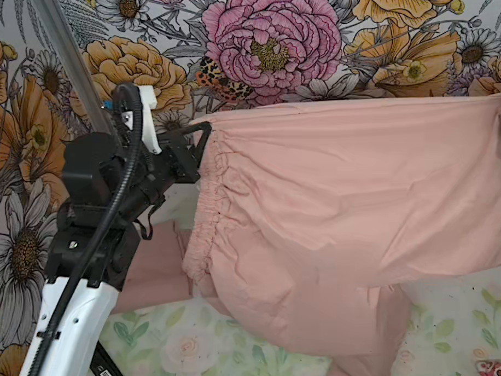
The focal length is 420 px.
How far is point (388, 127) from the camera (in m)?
0.708
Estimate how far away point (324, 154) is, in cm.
63.8
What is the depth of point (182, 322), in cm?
90.6
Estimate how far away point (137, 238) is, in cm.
50.7
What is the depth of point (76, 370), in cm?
42.2
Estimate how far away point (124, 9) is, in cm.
94.9
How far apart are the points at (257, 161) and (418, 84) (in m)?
0.649
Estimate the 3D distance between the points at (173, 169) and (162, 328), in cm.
48.4
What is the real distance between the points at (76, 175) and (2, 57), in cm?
55.2
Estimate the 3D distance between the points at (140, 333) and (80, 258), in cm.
50.4
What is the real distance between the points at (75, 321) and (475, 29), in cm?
101.0
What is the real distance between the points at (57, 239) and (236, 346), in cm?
51.1
